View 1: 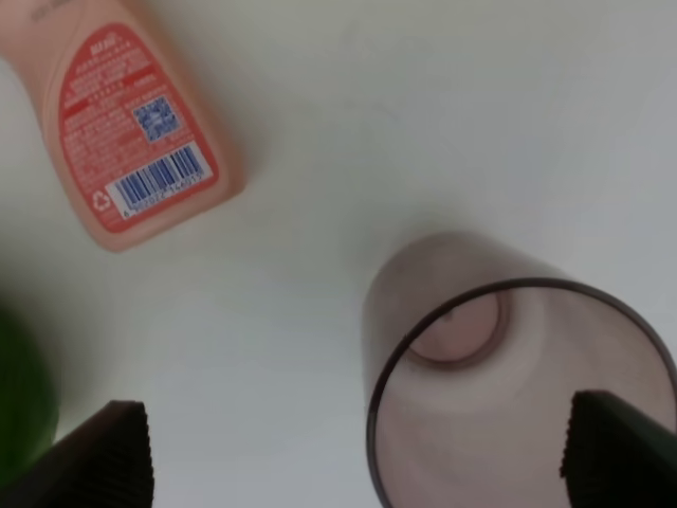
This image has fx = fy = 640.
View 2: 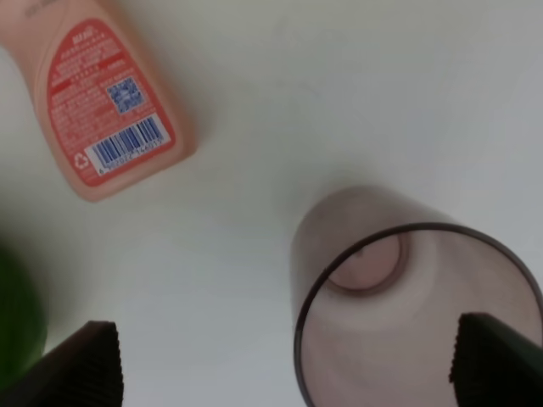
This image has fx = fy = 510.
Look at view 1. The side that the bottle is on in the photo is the left.
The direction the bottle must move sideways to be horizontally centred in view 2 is right.
